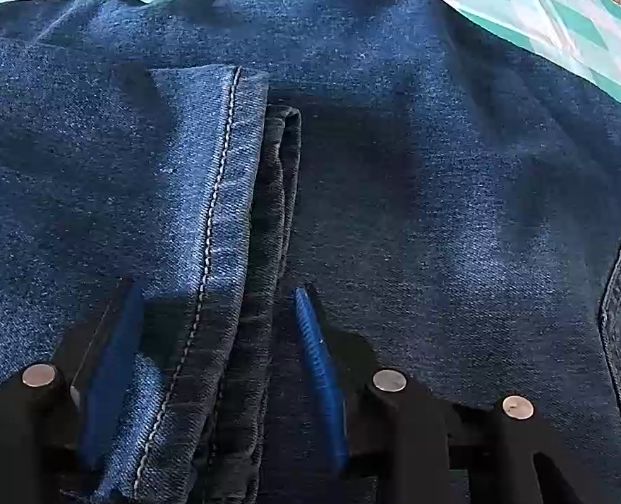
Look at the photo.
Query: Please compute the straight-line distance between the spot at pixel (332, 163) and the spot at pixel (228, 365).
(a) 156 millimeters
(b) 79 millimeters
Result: b
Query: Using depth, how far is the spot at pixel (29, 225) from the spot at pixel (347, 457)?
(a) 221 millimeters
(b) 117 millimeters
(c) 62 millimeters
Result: b
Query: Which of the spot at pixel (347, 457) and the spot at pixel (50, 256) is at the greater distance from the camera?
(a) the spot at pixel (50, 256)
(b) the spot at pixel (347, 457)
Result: a
